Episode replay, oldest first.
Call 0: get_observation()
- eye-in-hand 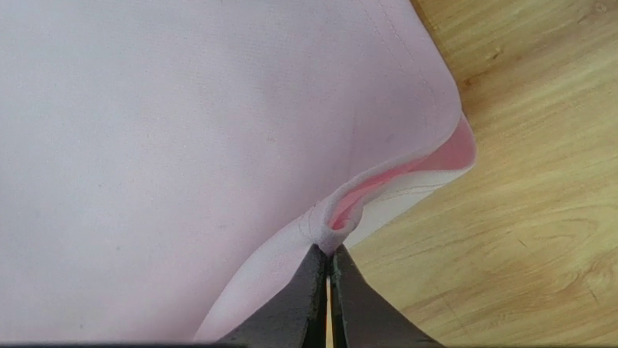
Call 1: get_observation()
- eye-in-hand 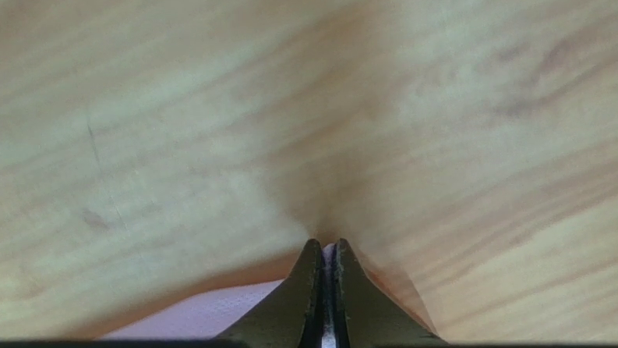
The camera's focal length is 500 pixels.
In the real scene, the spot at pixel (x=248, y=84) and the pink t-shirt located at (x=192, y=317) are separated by 3.3 inches, point to point.
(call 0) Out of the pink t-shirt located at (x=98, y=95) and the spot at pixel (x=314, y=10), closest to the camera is the spot at pixel (x=314, y=10).
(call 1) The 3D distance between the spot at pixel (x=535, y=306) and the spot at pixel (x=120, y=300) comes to 5.4 inches.
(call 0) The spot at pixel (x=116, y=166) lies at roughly 11.1 inches from the camera.
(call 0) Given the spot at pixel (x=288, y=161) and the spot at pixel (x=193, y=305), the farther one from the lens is the spot at pixel (x=193, y=305).
